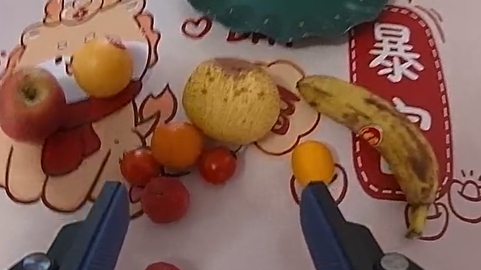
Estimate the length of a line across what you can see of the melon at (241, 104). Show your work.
Real size ≈ 7.3 cm
Edges: (181, 92), (280, 112)
Size in the image = √((280 − 181)² + (112 − 92)²) = 101 px
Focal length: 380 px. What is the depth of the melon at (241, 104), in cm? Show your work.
Depth = focal length × real size ÷ size in the image = 380 × 7.3 ÷ 101 = 27.5 cm
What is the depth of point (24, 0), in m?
0.430
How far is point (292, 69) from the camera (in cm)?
33.3
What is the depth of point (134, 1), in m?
0.402
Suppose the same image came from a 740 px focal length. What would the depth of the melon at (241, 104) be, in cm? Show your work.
Depth = focal length × real size ÷ size in the image = 740 × 7.3 ÷ 101 = 53.5 cm
